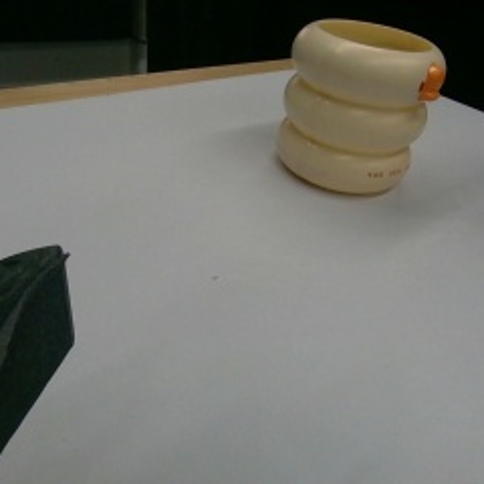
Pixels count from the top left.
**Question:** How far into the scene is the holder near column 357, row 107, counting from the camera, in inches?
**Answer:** 11.0

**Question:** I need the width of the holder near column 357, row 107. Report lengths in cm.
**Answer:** 9.7

